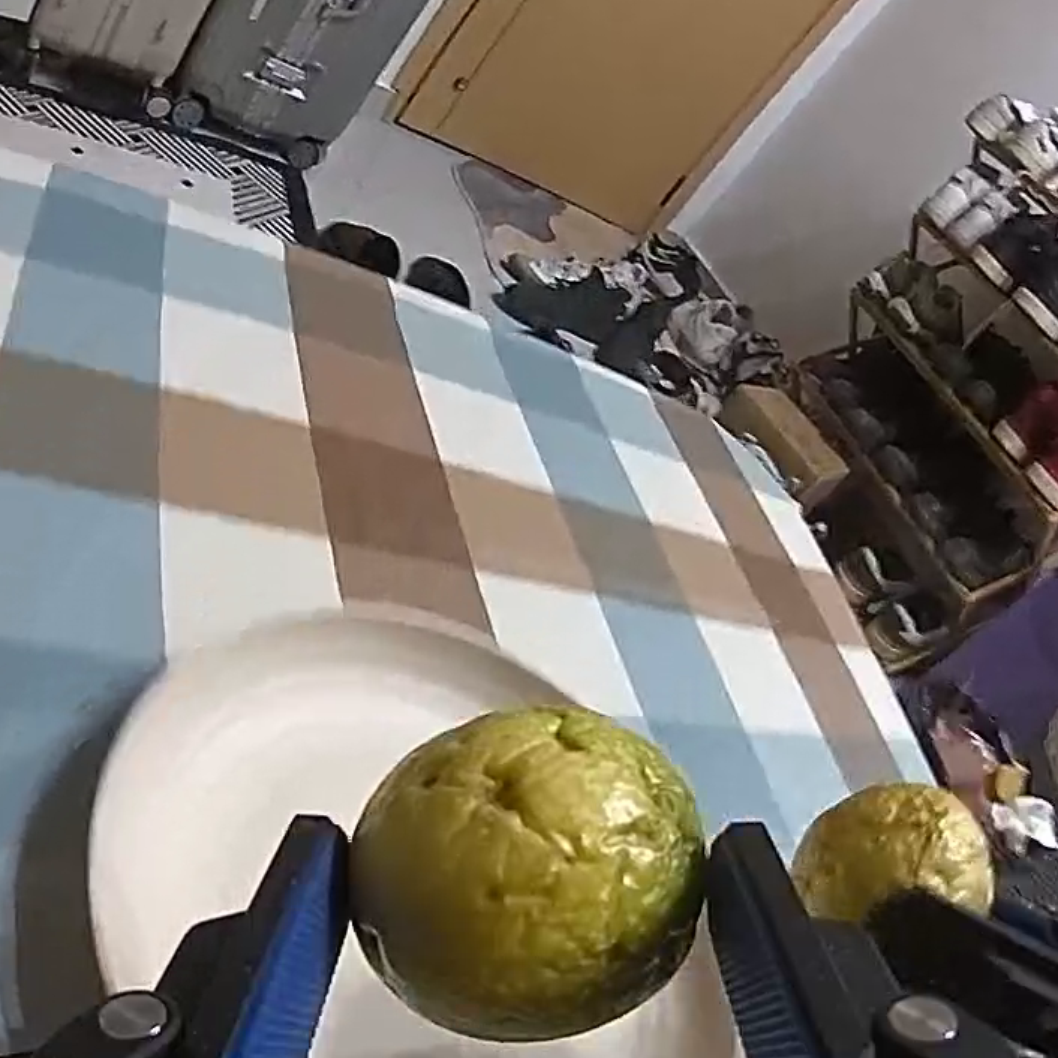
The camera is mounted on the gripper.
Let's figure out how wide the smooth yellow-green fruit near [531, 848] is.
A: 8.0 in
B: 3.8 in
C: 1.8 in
C: 1.8 in
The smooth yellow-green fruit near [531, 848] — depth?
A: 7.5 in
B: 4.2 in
B: 4.2 in
